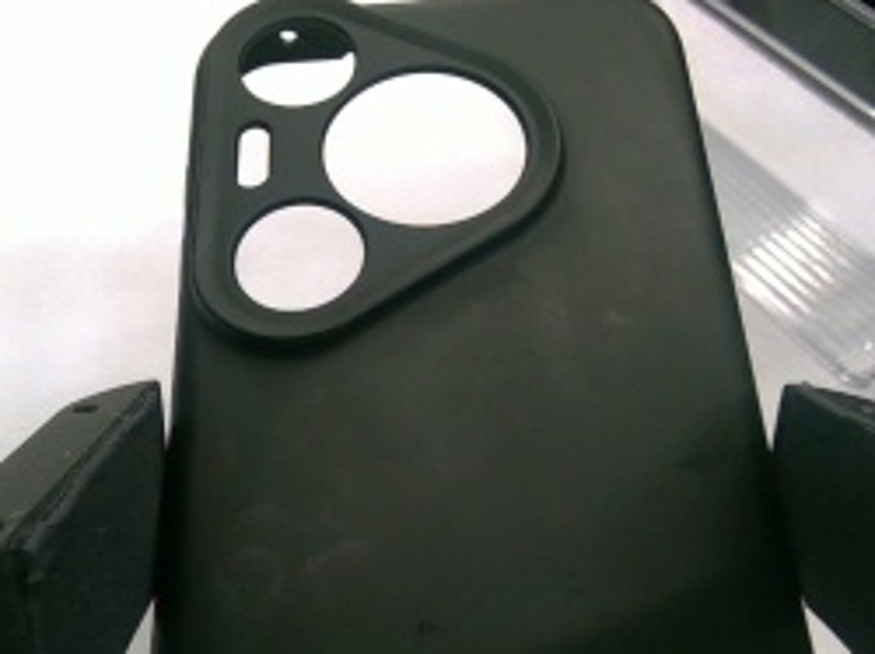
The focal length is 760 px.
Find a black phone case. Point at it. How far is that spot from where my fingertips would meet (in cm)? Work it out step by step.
Where the fingertips would meet: pixel (456, 430), depth ≈ 11.2 cm
Black phone case: pixel (484, 648), depth ≈ 8.1 cm
Forward = object depth - fingertip depth = 8.1 - 11.2 = -3.1 cm
Right of the fingertips ≈ 0.0 cm
Down from the fingertips ≈ 2.3 cm
Straight-line distance = sqrt(forward^2 + right^2 + down^2) = sqrt((-3.1)^2 + 0.0^2 + 2.3^2) = 3.9 cm
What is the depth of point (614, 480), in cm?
8.6
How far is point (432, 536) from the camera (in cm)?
8.5
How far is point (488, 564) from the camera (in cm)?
8.4
